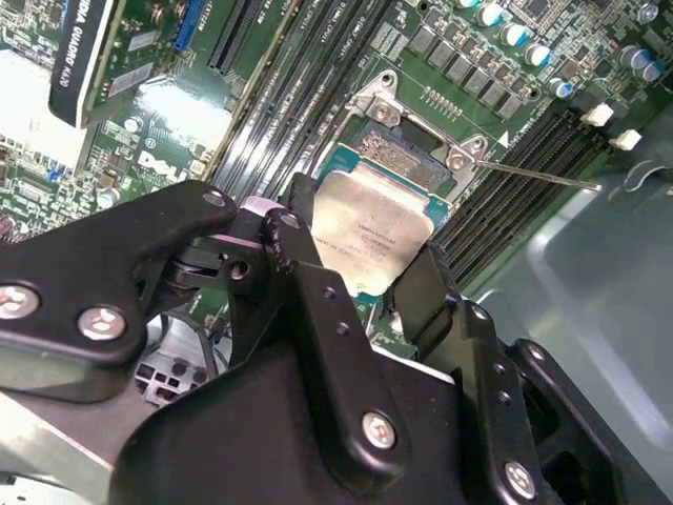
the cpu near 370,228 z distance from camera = 14.3cm
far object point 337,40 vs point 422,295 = point 337,40
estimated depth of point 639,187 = 19.5cm
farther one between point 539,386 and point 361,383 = point 539,386
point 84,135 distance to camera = 19.9cm
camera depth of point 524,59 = 18.7cm
